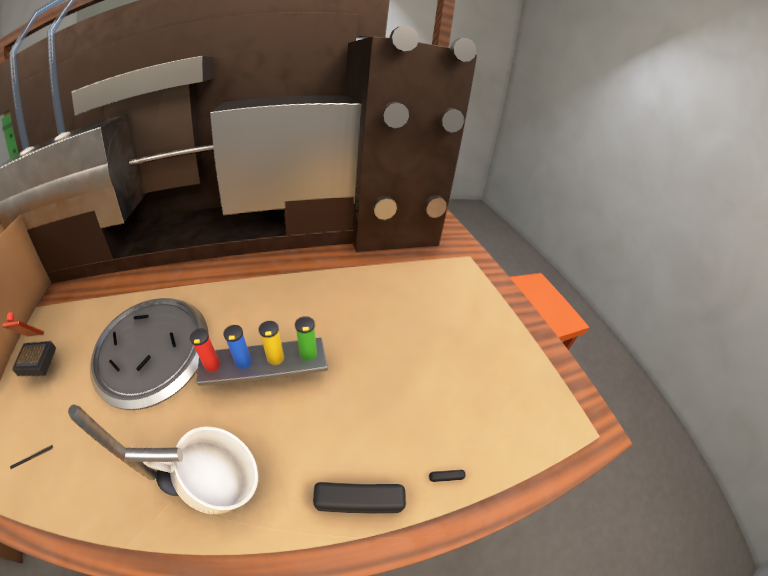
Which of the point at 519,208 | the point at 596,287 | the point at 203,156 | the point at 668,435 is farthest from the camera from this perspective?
the point at 519,208

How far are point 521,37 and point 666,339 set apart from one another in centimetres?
250.2

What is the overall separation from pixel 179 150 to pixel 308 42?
399 millimetres

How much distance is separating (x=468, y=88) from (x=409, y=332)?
1.670ft

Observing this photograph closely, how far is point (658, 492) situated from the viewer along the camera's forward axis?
0.851 metres

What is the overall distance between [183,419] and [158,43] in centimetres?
81.5

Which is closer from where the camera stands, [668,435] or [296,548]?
[296,548]

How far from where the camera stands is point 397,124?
53.9cm

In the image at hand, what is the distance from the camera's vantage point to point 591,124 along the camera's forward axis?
157.7 centimetres

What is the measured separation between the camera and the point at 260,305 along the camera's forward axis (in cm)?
57.5

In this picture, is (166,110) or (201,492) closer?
(201,492)

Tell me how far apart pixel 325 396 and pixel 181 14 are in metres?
0.904

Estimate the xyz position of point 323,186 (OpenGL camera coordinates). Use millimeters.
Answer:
(-131, 220, -658)

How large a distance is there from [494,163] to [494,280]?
239.1 cm

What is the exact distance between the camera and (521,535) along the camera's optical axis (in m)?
0.812

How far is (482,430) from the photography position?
42.2 centimetres

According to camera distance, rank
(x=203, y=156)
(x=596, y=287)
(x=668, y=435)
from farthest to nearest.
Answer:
(x=596, y=287) → (x=668, y=435) → (x=203, y=156)

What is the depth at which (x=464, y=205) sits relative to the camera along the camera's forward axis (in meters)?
2.810

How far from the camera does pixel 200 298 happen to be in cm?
56.9

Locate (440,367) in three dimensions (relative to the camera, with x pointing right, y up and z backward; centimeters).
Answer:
(9.3, -13.1, -50.8)

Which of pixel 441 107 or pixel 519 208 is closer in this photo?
pixel 441 107

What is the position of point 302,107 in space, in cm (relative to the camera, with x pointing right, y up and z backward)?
(-15.8, 34.9, -53.3)

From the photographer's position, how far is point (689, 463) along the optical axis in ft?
3.039
